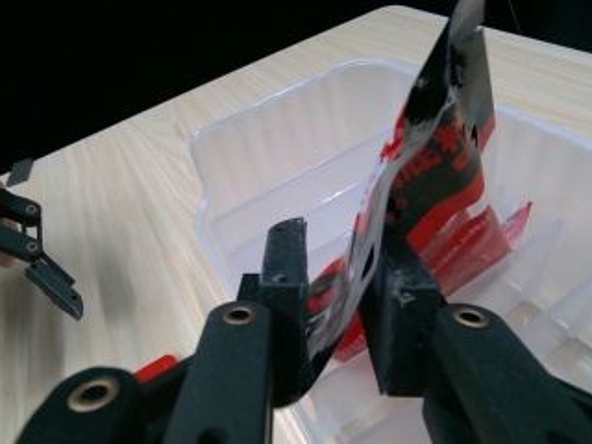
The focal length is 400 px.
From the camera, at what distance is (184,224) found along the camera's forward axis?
0.313 m

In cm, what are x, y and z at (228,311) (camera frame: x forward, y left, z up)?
(7.1, 1.2, -1.6)

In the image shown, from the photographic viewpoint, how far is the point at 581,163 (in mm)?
159

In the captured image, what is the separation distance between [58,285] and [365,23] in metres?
0.478

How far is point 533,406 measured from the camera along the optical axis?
0.165ft

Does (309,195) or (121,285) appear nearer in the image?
(309,195)

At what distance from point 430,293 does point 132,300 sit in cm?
24.1

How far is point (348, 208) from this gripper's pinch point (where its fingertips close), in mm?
101

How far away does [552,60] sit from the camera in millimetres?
372

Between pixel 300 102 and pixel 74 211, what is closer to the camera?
pixel 300 102

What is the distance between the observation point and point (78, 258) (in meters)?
0.310

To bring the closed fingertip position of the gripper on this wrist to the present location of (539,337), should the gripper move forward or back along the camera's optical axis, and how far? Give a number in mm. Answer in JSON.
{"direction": "forward", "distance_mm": 48}

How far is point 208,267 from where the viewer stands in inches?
10.83

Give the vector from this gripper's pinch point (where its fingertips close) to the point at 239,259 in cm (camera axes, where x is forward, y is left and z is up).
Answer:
(8.4, 3.5, -1.0)

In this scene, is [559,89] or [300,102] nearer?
[300,102]

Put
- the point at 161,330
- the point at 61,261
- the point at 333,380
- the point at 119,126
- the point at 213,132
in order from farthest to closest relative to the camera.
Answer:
the point at 119,126, the point at 61,261, the point at 161,330, the point at 213,132, the point at 333,380

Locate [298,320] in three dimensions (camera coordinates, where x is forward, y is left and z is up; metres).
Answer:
(0.074, 0.000, -0.018)

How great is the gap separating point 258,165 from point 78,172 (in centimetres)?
25.0

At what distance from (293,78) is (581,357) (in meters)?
0.375

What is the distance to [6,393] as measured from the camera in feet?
0.774

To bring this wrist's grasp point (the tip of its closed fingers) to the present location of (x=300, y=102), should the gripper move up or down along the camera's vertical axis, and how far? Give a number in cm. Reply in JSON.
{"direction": "up", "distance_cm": 8.0}

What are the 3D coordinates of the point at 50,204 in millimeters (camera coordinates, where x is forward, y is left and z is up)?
(372, 230, 16)

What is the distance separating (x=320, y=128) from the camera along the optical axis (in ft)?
0.847

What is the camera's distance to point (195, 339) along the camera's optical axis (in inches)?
9.30

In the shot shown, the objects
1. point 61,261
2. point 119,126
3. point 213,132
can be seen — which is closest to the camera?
point 213,132

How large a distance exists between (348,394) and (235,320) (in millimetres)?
105

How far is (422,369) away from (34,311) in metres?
0.293
